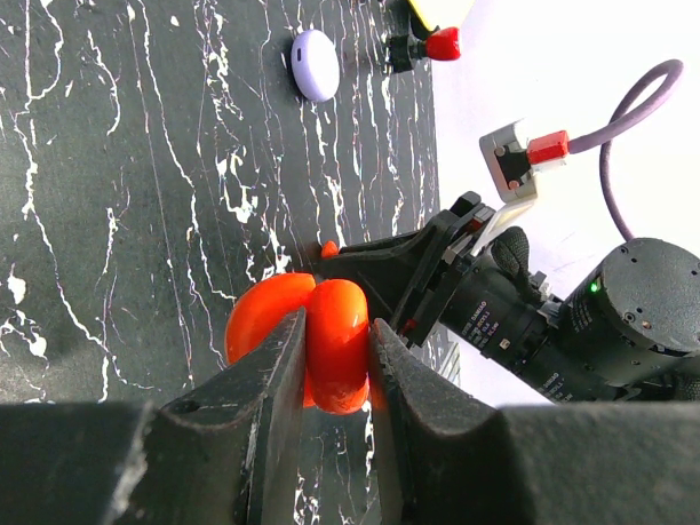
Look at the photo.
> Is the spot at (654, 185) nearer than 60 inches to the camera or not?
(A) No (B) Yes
B
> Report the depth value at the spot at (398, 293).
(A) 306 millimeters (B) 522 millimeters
A
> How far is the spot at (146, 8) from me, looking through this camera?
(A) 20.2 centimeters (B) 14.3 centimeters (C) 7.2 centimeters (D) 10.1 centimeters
A
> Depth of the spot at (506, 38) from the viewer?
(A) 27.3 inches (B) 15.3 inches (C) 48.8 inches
A
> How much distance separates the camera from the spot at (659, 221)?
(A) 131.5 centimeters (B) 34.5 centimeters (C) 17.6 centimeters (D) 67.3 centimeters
D
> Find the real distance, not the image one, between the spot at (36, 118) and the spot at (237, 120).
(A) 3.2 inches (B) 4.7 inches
B
